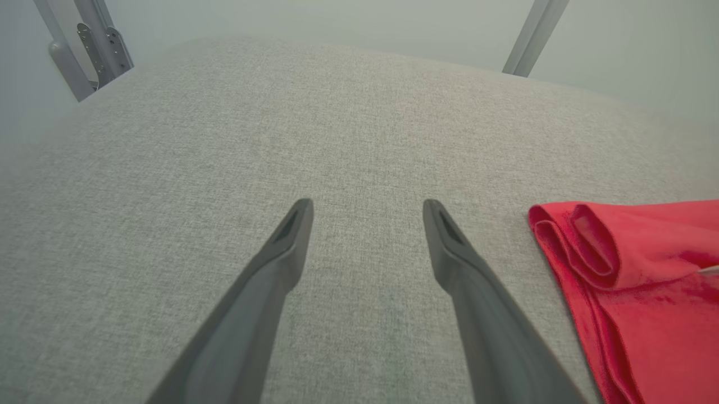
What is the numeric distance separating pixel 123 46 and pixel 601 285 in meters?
0.987

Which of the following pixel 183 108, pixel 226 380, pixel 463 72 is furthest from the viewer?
pixel 463 72

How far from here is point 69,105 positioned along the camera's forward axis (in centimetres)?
56.4

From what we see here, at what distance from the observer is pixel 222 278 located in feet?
0.444

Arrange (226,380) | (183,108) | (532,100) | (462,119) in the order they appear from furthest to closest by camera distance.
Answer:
(532,100), (462,119), (183,108), (226,380)

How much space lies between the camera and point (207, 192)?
0.552 ft

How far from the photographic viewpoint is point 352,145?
0.213 meters

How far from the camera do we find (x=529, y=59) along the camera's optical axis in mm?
663

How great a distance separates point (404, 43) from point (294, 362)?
70.0 cm

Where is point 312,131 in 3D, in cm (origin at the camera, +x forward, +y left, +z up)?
(22.0, 3.9, 4.9)

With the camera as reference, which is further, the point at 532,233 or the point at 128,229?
the point at 532,233

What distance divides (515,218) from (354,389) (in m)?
0.142

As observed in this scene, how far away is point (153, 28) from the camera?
2.142 feet

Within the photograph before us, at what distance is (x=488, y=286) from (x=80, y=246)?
19.3 cm

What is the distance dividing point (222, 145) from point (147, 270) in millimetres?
99

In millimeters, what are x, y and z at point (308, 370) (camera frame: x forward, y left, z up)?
(117, 23, -78)

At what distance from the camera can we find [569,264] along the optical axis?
15.5cm

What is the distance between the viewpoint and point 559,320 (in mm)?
142

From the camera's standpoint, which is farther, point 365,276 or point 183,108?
point 183,108

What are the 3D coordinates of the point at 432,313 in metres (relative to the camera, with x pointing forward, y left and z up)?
(0.137, -0.036, -0.062)

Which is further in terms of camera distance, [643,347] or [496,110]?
[496,110]

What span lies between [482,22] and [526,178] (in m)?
0.569

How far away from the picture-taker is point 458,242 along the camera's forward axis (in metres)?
0.084
